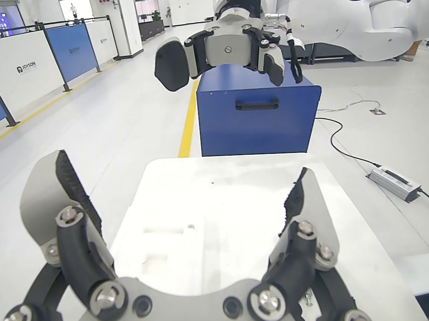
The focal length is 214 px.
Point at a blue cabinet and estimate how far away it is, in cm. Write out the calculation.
Position in the image: (259, 118)
Opposite edges: (198, 111), (317, 106)
Size in the image = sqrt((317 - 198)^2 + (111 - 106)^2) = 119 px
Real size: about 40.1 cm
Depth = focal length * real size / size in the image = 214 * 40.1 / 119 = 72.1 cm
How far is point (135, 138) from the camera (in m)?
2.246
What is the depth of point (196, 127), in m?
2.336
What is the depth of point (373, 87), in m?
2.719
